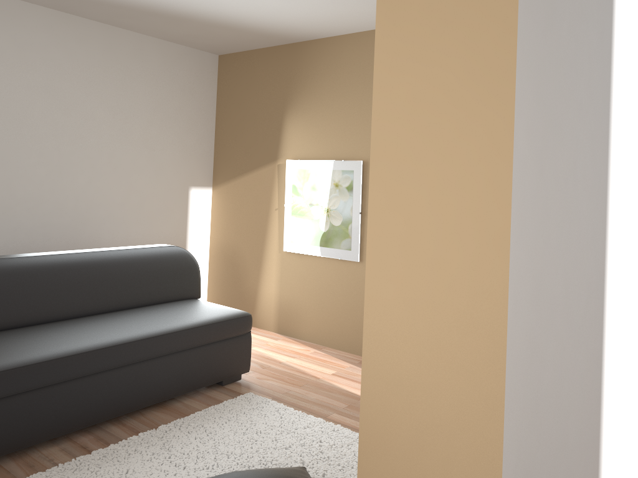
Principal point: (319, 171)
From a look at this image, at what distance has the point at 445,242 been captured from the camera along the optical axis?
0.88m

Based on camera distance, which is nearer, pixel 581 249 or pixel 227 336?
pixel 581 249

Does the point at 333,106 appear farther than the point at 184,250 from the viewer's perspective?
Yes

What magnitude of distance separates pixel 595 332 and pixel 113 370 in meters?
2.50

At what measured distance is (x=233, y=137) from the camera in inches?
212

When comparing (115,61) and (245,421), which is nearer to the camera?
(245,421)

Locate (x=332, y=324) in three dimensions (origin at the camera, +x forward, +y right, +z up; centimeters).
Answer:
(455, 11, -127)

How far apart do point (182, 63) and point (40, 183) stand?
174 centimetres

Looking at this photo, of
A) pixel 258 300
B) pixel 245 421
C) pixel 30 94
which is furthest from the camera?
pixel 258 300

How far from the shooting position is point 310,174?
4726mm

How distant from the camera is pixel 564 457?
1.08 meters

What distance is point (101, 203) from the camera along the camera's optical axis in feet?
15.1

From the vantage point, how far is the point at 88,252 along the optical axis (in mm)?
3628

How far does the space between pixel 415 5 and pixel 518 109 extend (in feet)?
0.83

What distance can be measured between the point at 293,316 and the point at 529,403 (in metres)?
4.06

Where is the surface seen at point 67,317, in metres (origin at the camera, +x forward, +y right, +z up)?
(3.29, -1.51, -0.87)

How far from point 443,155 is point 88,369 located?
101 inches

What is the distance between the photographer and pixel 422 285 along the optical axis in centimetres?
90

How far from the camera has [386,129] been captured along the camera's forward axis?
0.95 m

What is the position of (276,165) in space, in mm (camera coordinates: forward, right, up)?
(5027, -391, 55)

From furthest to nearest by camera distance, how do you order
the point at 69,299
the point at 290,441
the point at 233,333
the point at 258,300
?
the point at 258,300
the point at 233,333
the point at 69,299
the point at 290,441

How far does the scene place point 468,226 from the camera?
85cm

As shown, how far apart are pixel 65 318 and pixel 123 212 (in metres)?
1.60
